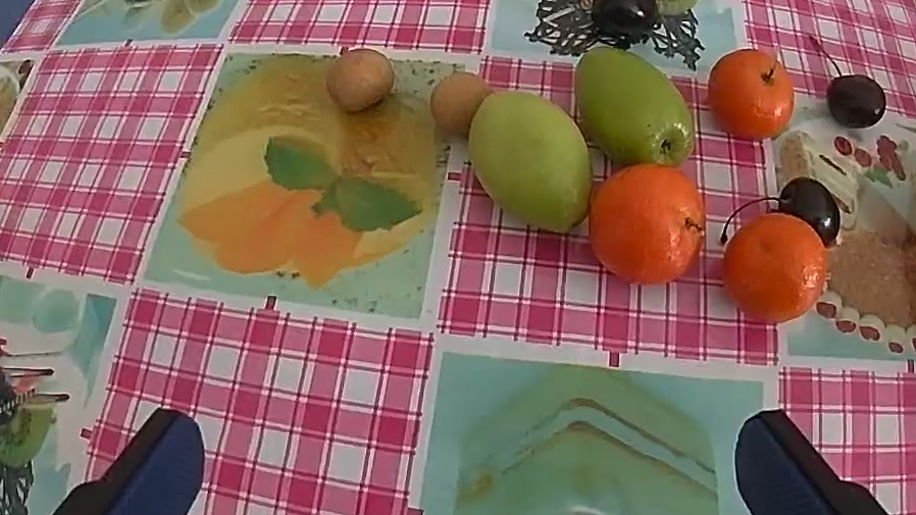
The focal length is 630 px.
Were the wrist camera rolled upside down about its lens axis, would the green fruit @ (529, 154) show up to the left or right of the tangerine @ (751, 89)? right
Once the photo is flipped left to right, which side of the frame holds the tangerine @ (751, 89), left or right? left
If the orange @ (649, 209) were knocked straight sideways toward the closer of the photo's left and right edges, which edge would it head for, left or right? right
